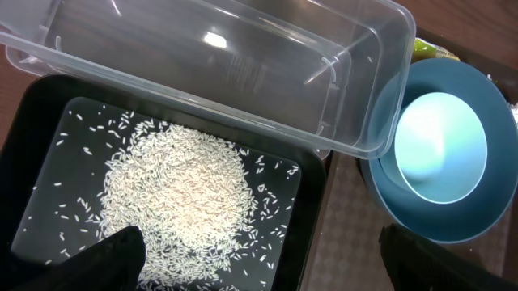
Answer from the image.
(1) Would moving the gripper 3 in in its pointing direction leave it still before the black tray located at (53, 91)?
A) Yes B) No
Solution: A
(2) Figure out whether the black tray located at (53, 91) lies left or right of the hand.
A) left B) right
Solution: A
